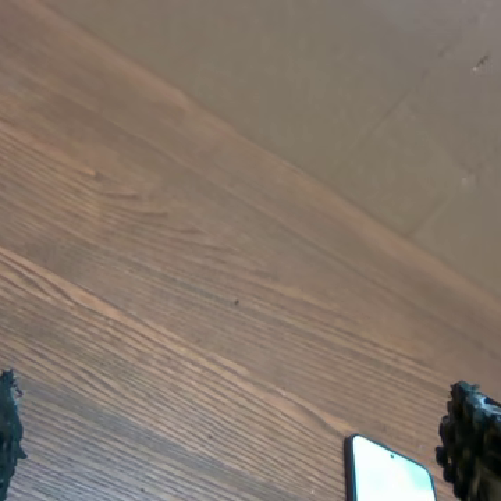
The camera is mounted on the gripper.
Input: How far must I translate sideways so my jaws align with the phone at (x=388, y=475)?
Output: right: 10.6 centimetres
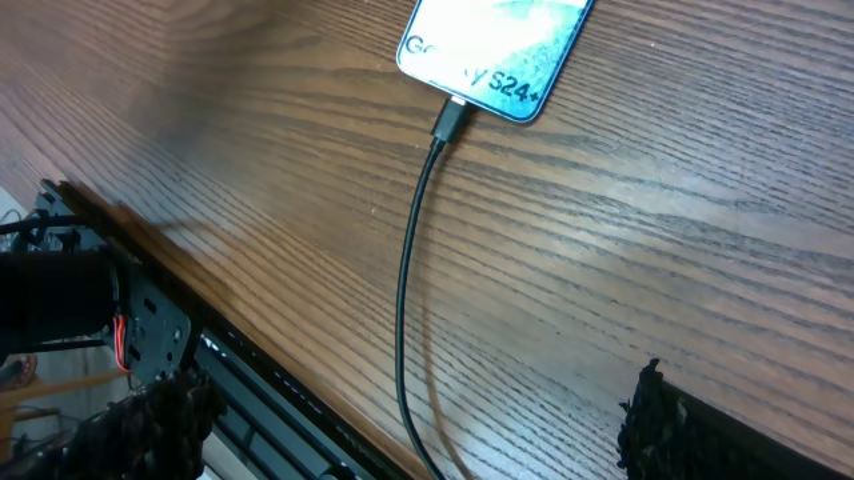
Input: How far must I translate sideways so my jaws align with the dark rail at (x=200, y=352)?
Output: left: 15.2 centimetres
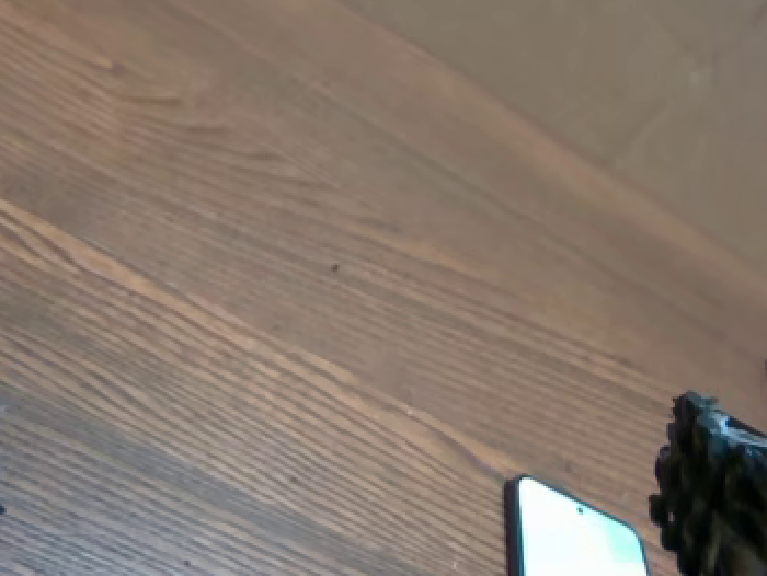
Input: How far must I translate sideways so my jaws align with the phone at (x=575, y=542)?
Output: right: 10.6 centimetres
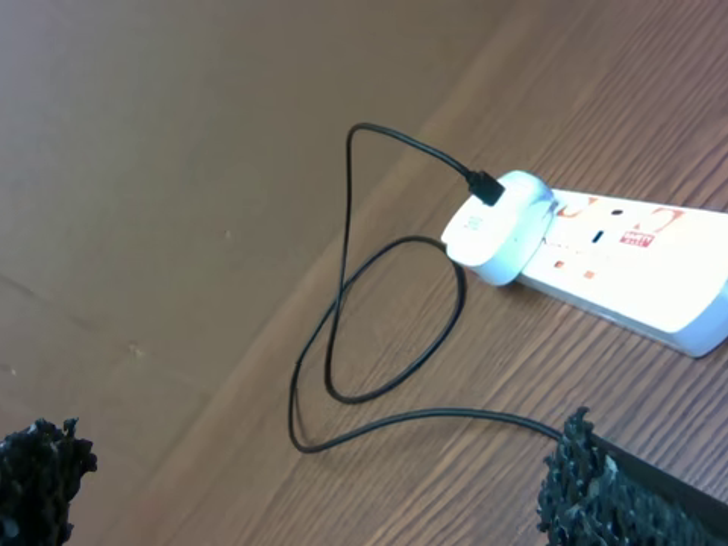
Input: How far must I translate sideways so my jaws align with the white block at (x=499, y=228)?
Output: right: 10.9 centimetres
